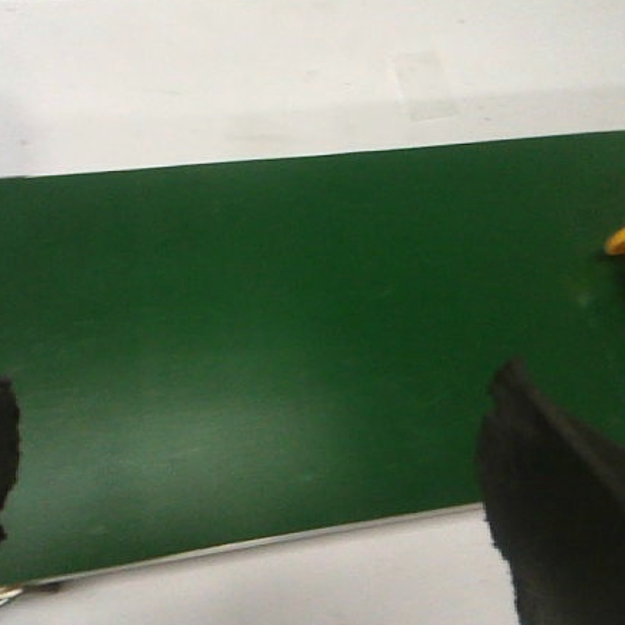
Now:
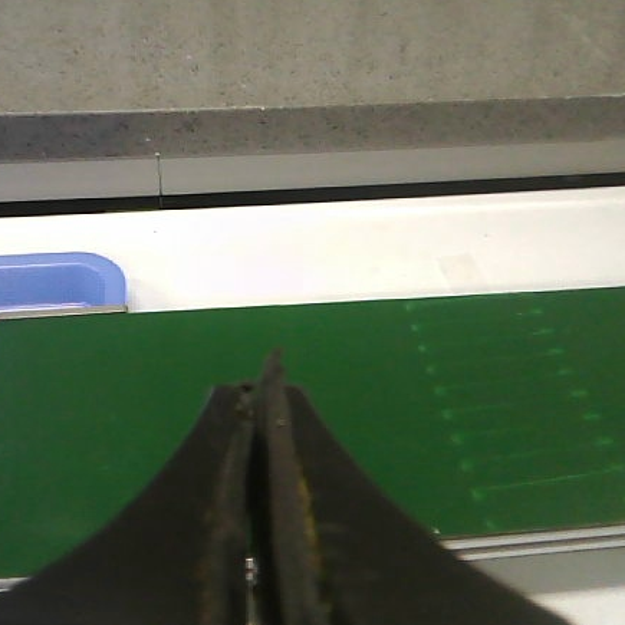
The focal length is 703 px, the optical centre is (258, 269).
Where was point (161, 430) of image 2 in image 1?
out of view
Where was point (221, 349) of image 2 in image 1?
[84, 239]
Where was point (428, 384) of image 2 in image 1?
[366, 285]
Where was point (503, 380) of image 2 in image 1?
[463, 276]
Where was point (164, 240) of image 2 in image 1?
[22, 27]
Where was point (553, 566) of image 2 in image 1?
hidden
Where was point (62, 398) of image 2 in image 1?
out of view
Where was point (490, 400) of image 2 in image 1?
[444, 307]
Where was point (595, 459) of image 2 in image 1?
[567, 389]
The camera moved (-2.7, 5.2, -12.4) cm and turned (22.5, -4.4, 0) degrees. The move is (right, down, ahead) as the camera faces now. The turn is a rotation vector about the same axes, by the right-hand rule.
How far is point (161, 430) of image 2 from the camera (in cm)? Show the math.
Same point in image 1: out of view, so can't triangulate
Estimated depth ~ 35.2 cm
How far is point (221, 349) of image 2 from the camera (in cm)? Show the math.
Same point in image 1: (84, 239)
Lens distortion: small
Without the rotation = (84, 239) rotated by (-22.5, 4.4, 0) degrees = (132, 524)
Parallax in y = 524 - 349 = 175 px
Pixels from centre = 524 - 269 = 255 px
Depth = (focal length * move down - pixels from centre * move ahead) / parallax = (703 * 5.2 - 255 * (-12.4)) / 175 = (3655.6 - (-3162)) / 175 = 6817.6 / 175 = 39.0 cm
